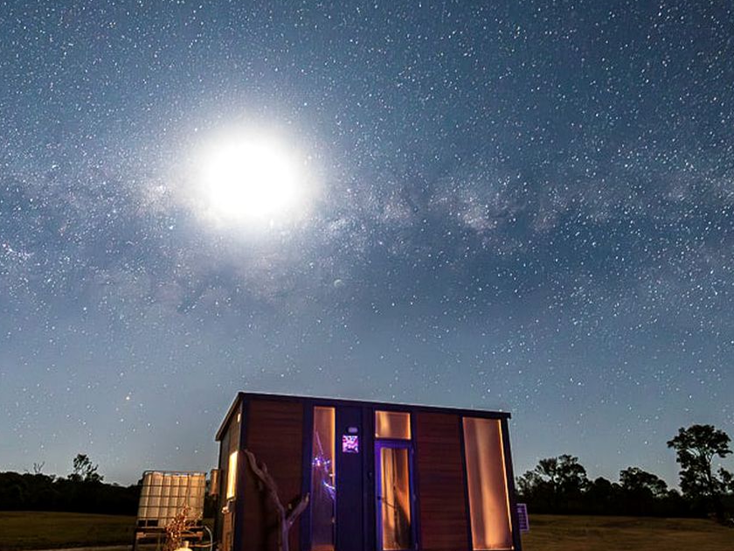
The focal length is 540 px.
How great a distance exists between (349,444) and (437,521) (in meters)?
3.03

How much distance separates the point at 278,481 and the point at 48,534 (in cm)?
2992

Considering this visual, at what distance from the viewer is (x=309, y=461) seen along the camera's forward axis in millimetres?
12542

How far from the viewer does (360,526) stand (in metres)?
12.7

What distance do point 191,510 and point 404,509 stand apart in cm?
625

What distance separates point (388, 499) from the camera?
54.3 ft

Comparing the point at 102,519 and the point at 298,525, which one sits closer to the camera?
the point at 298,525

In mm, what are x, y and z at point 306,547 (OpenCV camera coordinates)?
(-1360, 6143, 11979)

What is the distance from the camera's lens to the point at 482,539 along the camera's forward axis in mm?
13989

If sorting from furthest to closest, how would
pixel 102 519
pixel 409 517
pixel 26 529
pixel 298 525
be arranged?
pixel 102 519, pixel 26 529, pixel 409 517, pixel 298 525

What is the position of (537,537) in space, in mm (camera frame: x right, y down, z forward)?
(11420, 17546, 35358)

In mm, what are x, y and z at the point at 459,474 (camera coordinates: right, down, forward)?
(2424, 5243, 13985)

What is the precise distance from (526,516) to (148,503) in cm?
1044

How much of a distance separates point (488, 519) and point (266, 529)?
608 cm

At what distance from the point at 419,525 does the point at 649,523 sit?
46.5 meters

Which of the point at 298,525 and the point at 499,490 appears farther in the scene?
the point at 499,490

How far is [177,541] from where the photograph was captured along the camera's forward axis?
12594 mm

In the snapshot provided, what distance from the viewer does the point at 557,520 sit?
49.6 metres

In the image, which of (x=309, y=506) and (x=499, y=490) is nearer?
(x=309, y=506)

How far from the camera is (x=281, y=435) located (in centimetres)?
1254

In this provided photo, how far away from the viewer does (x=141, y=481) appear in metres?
14.9

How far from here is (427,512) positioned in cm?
1341

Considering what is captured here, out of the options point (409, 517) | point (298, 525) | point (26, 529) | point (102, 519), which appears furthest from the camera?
point (102, 519)
